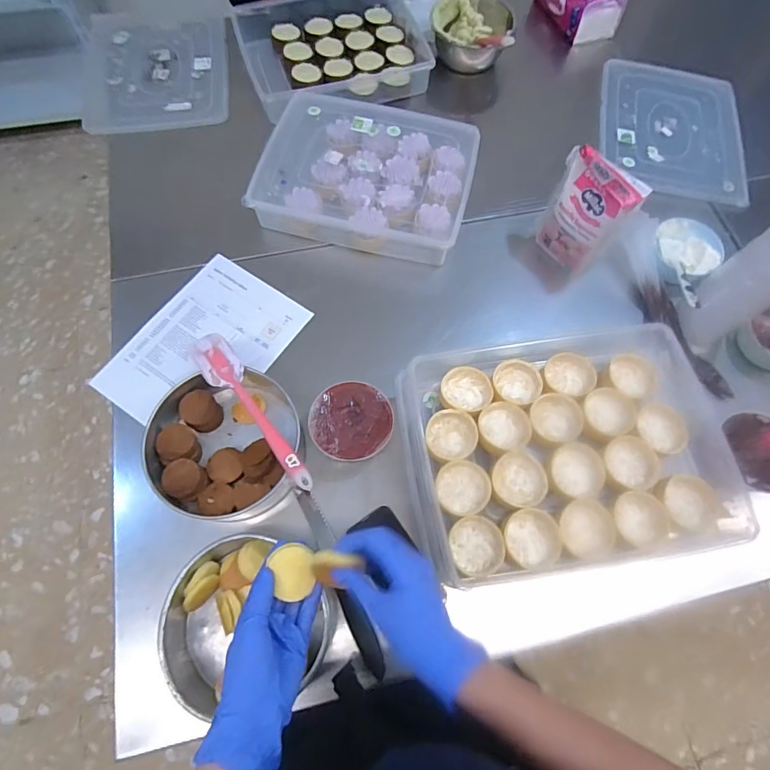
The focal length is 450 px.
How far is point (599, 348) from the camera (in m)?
0.542
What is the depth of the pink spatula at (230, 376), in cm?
59.6
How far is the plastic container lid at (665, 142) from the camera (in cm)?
92.1
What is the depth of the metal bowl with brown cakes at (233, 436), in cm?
62.4
